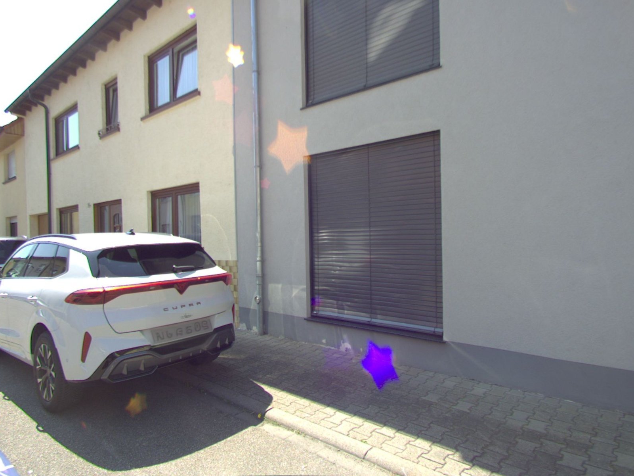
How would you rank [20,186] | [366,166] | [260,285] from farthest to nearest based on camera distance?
1. [20,186]
2. [260,285]
3. [366,166]

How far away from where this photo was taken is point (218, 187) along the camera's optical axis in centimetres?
668

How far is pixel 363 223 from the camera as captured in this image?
5042 millimetres

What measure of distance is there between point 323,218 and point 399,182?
3.92 feet

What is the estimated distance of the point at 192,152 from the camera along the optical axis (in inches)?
280

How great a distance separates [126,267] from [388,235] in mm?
2923

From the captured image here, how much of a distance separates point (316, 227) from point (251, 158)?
163 cm

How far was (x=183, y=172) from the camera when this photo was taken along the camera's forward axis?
7.34 meters

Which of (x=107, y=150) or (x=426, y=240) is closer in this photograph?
(x=426, y=240)

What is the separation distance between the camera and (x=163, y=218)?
29.1 ft

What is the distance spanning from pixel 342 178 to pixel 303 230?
0.90 meters

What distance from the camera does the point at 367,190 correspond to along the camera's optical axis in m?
5.03

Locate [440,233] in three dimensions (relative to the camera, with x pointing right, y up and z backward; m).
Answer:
(1.35, 0.05, -4.45)

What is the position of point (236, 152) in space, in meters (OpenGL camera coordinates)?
(-1.31, 1.36, -6.36)

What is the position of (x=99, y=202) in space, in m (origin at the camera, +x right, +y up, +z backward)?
(-5.64, 0.90, -9.87)

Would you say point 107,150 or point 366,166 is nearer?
point 366,166

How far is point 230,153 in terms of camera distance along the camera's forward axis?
645cm

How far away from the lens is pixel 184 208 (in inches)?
326

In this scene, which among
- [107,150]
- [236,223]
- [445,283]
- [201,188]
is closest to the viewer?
[445,283]

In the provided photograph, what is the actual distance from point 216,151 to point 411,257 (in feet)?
12.7

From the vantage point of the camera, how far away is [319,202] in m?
5.51

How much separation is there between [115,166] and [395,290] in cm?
769

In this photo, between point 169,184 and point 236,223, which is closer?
point 236,223
